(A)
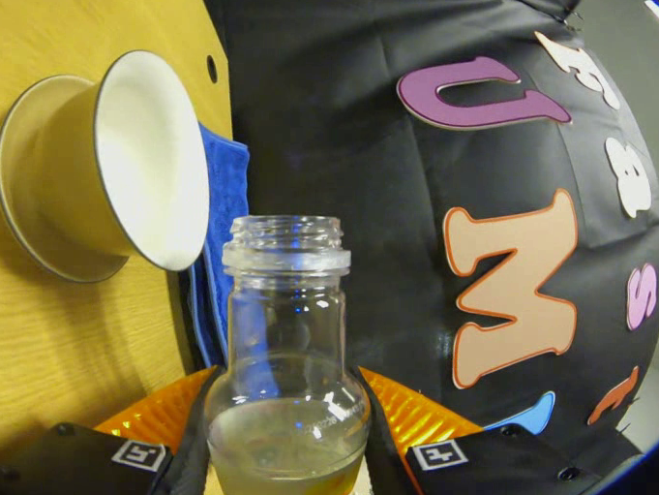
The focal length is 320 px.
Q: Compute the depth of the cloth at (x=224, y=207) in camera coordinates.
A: 30.3 centimeters
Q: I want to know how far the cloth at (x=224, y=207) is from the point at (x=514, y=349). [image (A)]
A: 56.8 centimeters
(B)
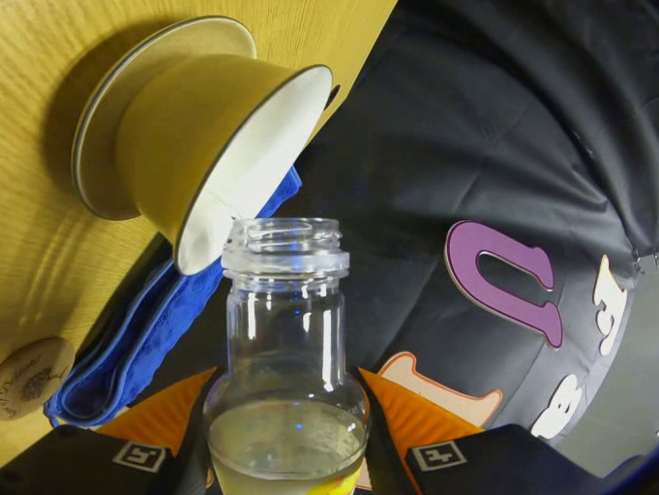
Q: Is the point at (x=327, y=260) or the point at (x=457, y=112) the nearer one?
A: the point at (x=327, y=260)
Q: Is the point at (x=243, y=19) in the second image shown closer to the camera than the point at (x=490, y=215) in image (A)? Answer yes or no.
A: yes
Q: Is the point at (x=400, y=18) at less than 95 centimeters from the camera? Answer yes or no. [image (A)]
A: yes
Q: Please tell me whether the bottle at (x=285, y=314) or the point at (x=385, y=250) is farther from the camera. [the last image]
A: the point at (x=385, y=250)
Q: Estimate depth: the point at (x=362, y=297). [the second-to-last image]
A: 50.8 centimeters
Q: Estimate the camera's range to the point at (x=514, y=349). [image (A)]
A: 48.5 centimeters
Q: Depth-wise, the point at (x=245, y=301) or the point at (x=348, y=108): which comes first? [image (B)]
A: the point at (x=245, y=301)
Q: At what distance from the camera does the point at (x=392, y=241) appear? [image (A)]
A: 51.6 centimeters
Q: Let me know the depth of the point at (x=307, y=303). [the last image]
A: 9.1 centimeters
